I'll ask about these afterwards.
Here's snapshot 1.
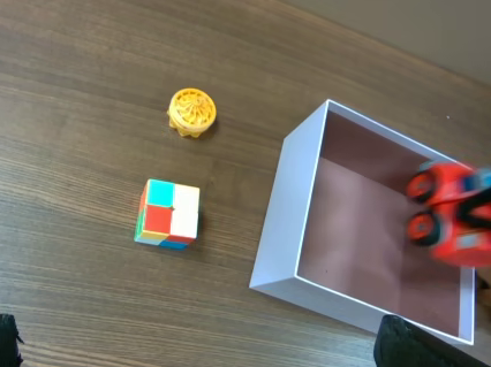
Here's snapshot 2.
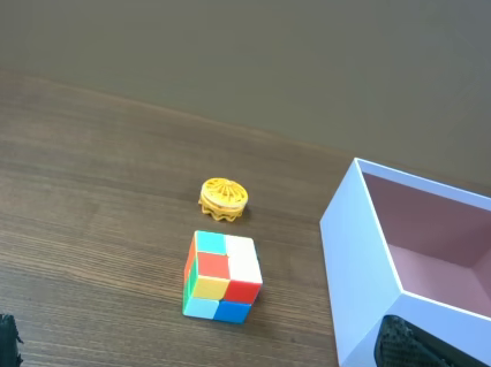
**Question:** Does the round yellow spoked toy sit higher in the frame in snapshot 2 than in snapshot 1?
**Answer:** no

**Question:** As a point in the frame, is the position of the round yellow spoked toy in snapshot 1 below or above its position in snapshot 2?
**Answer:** above

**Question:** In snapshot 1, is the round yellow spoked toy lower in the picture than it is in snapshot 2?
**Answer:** no

